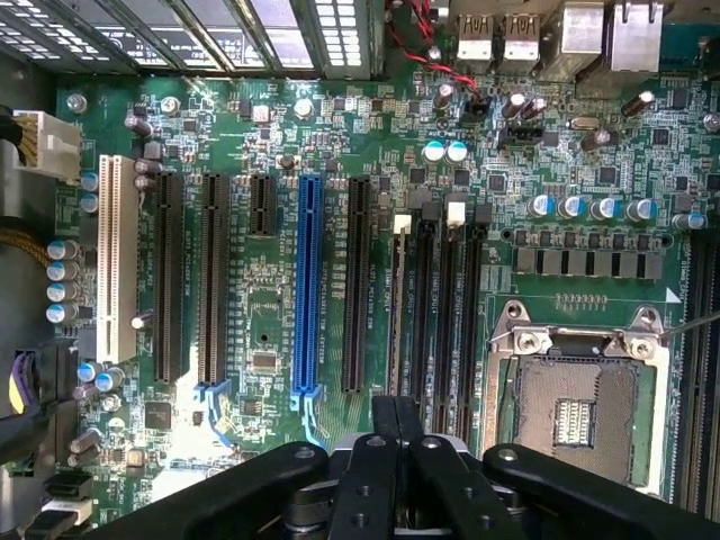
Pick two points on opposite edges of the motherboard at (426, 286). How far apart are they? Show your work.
True size: about 26.5 cm
Edges: (75, 300), (688, 277)
Apparent size = sqrt((688 - 75)^2 + (300 - 277)^2) = 613 px
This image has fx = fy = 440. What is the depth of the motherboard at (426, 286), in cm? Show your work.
Distance from the camera = focal length * true size / apparent size = 440 * 26.5 / 613 = 19.0 cm
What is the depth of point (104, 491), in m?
0.20
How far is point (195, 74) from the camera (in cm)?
18.9
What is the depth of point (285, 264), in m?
0.19
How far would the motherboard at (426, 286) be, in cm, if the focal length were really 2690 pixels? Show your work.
Distance from the camera = focal length * true size / apparent size = 2690 * 26.5 / 613 = 116.3 cm
